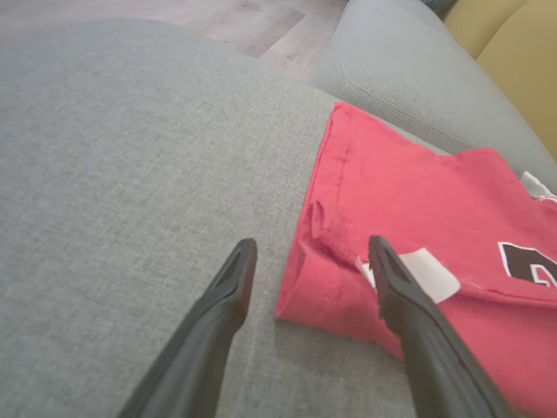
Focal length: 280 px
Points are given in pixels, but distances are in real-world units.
| range point (x=5, y=17) to point (x=175, y=110) | 112.3 centimetres |
| closer: the jersey seen at (x=432, y=198) or point (x=5, y=17) | the jersey seen at (x=432, y=198) |
| point (x=205, y=131) observed depth | 18.2 centimetres |
| distance from camera to point (x=378, y=177) | 20.2 centimetres |
| nearer to lens (point (x=480, y=260) / point (x=250, y=62)) | point (x=480, y=260) |
